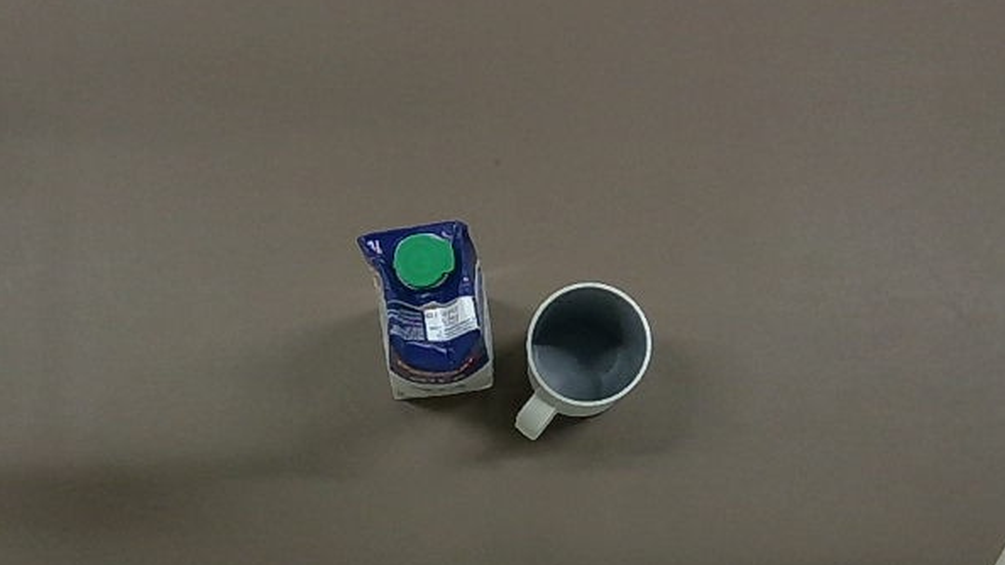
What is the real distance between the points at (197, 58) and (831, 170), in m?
0.49
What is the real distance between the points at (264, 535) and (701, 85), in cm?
47.2
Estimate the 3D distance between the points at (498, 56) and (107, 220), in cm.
32.3
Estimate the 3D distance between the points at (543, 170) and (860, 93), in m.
0.25
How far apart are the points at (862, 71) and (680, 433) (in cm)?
31.4
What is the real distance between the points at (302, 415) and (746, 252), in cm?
35.4
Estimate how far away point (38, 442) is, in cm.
85.0
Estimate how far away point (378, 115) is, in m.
0.88
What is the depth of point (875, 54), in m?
0.89
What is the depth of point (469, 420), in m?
0.85
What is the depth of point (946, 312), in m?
0.87
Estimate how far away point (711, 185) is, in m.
0.88
